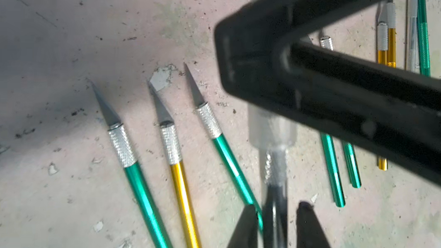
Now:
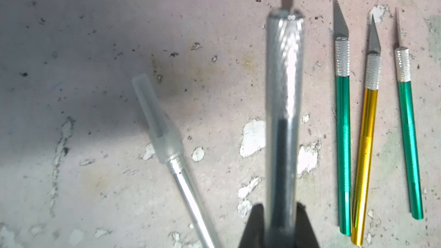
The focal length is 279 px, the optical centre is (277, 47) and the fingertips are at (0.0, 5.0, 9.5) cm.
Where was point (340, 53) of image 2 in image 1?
[118, 142]
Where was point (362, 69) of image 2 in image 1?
[160, 143]
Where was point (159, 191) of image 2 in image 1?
out of view
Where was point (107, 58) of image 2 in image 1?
out of view
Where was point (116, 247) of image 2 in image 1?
out of view
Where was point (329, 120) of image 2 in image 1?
[133, 214]
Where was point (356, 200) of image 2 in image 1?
out of view
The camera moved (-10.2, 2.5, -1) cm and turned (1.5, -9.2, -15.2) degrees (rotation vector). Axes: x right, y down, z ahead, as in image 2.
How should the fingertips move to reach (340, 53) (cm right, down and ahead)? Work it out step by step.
Same point in image 1: (118, 142)
Lens distortion: small
Without the rotation = (118, 142) rotated by (-1.5, 9.2, 15.2) degrees = (153, 106)
Shift in x = 153 - 340 = -187 px
Pixels from centre = 153 - 277 = -124 px
Depth = (focal length * move right - pixels from centre * move ahead) / shift = (279 * (-10.2) - (-124) * (-1)) / (-187) = (-2845.8 - 124) / (-187) = -2969.8 / (-187) = 15.9 cm
Right of the camera = (x - centre x) * depth / focal length = (340 - 277) * 15.9 / 279 = 3.6 cm
Down from the camera = (y - centre y) * depth / focal length = (53 - 47) * 15.9 / 279 = 0.3 cm
Offset = (right, down, depth) - fingertips = (3.6, 0.3, 15.9) - (0.0, 5.0, 9.5) = (3.6, -4.7, 6.4) cm
Between the fingers? no
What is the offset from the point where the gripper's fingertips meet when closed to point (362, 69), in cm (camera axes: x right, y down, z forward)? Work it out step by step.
Same point in image 1: (160, 143)
Lens distortion: small
Without the rotation = (160, 143) rotated by (-1.5, 9.2, 15.2) degrees = (188, 119)
Shift in x = 188 - 362 = -174 px
Pixels from centre = 188 - 277 = -89 px
Depth = (focal length * move right - pixels from centre * move ahead) / shift = (279 * (-10.2) - (-89) * (-1)) / (-174) = (-2845.8 - 89) / (-174) = -2934.8 / (-174) = 16.9 cm
Right of the camera = (x - centre x) * depth / focal length = (362 - 277) * 16.9 / 279 = 5.1 cm
Down from the camera = (y - centre y) * depth / focal length = (69 - 47) * 16.9 / 279 = 1.3 cm
Offset = (right, down, depth) - fingertips = (5.1, 1.3, 16.9) - (0.0, 5.0, 9.5) = (5.1, -3.7, 7.4) cm
Between the fingers? no
